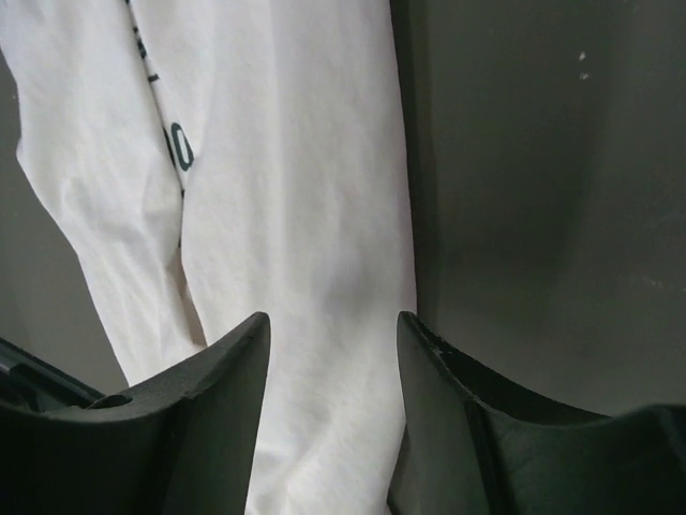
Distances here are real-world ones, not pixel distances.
Q1. Distance between pixel (247, 420) and pixel (371, 79) please
Reply in plain English.
A1. Around 109 millimetres, point to point.

Q2. what is the distance from camera to pixel (252, 218) minus the distance to pixel (371, 79)
Reply in plain English.
A2. It's 42 millimetres farther away.

Q3. distance camera pixel (247, 420)
Reply in plain English.
A3. Estimated at 109 millimetres.

Q4. Can you tell me which is farther away, pixel (419, 333) or pixel (277, 411)? Reply in plain English.
A4. Looks like pixel (277, 411).

Q5. Tell me the distance between pixel (645, 280) and pixel (388, 106). Reply in plain English.
A5. ~95 millimetres

Q6. Calculate the distance from pixel (252, 218) to pixel (419, 333). Reply in plain English.
A6. I get 93 millimetres.

